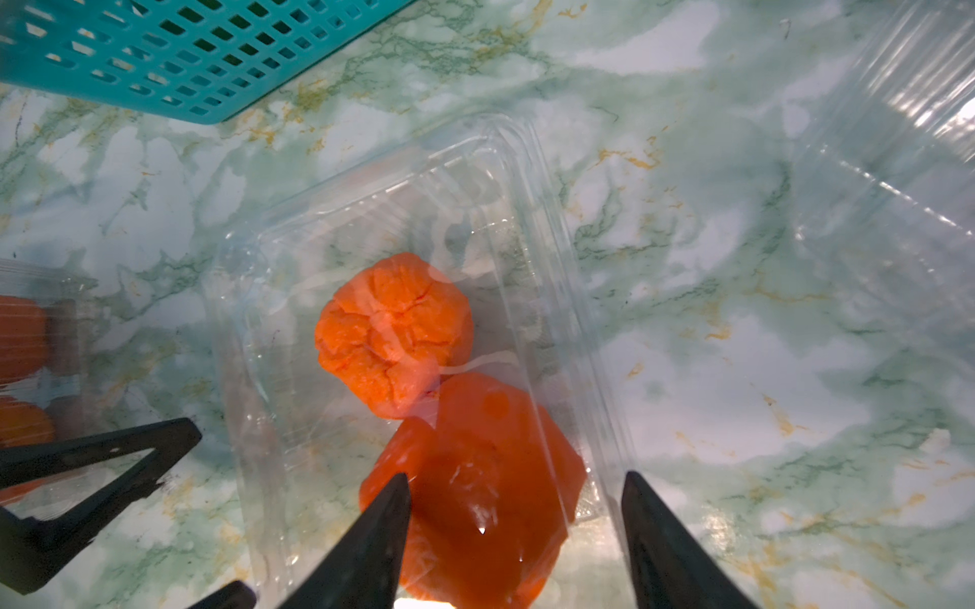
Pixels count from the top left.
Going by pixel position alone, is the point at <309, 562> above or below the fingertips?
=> Below
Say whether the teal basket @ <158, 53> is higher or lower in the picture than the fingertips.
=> Higher
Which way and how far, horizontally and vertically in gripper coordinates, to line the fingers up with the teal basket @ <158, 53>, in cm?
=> Left 16.2 cm, up 11.2 cm
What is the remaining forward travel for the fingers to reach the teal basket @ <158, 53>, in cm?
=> About 12.4 cm
